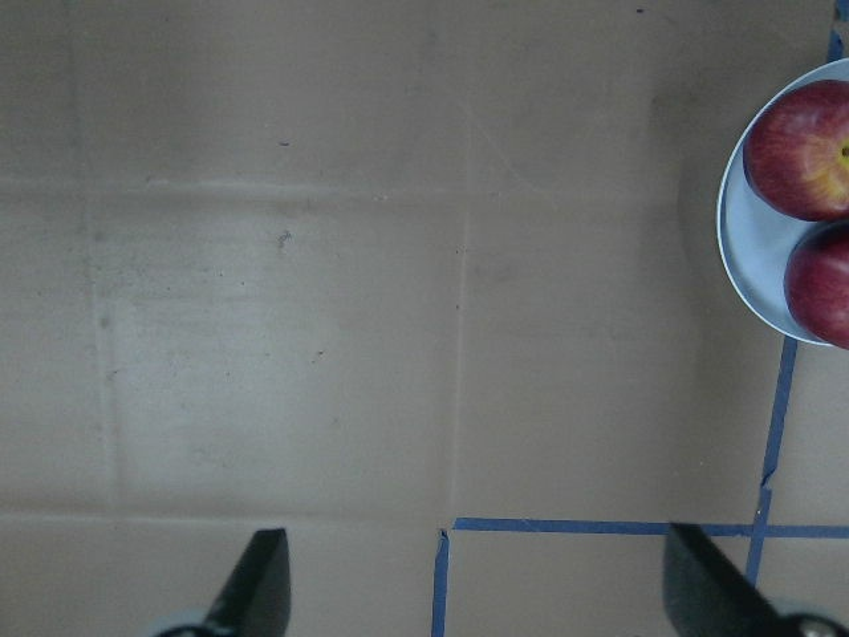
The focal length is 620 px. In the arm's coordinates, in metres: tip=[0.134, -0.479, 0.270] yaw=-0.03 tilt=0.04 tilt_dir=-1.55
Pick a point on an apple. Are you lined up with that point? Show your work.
Apple: pixel (797, 142)
Where the gripper would land: (444, 342)
Gap right in the picture: about 0.193 m
Gap up in the picture: about 0.122 m
Picture right, in the arm's axes = (cos(yaw), sin(yaw)) = (cos(-0.03), sin(-0.03)) = (1.000, -0.030)
Picture up, in the arm's axes = (-sin(yaw), cos(yaw)) = (0.030, 1.000)
Move = gap right * picture right + gap up * picture up = 0.193 * (1.000, -0.030) + 0.122 * (0.030, 1.000) = (0.197, 0.116) m
Target = tip + move = (0.134, -0.479) + (0.197, 0.116) = (0.331, -0.363) m
Length of the move = sqrt(0.197^2 + 0.116^2) = 0.229 m
Lined up (within 0.02 m)? 0.229 >= 0.02, so no
